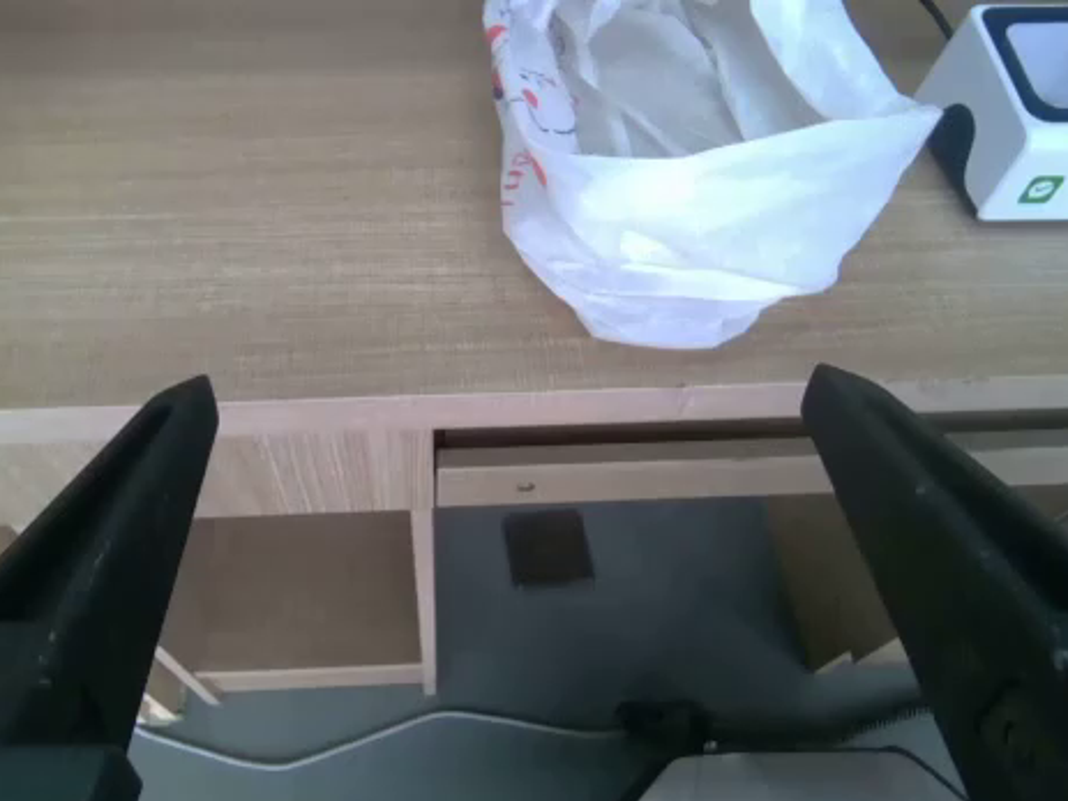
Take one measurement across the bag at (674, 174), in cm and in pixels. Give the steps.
Real size ≈ 17.8 cm
Endpoints: (501, 174), (900, 174)
Apparent size = 900 − 501 = 399 px
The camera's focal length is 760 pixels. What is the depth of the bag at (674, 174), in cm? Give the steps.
Depth = focal length × real size / apparent size = 760 × 17.8 / 399 = 33.9 cm
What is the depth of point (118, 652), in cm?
9.1
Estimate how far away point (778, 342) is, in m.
0.379
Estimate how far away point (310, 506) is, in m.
0.467
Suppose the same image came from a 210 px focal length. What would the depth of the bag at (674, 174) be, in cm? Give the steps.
Depth = focal length × real size / apparent size = 210 × 17.8 / 399 = 9.4 cm
